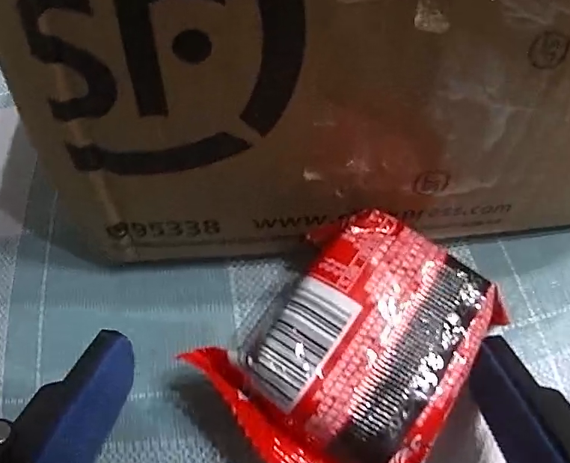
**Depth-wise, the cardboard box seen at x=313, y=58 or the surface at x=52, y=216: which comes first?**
Pretty sure it's the cardboard box seen at x=313, y=58.

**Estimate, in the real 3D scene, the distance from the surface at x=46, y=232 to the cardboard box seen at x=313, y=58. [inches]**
Approximately 4.3 inches.

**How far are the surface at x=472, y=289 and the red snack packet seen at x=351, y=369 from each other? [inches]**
roughly 1.4 inches

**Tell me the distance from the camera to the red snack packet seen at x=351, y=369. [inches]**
Roughly 3.5 inches.

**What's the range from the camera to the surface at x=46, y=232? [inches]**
The surface at x=46, y=232 sits about 5.5 inches away.

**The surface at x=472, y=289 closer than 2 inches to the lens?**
No.

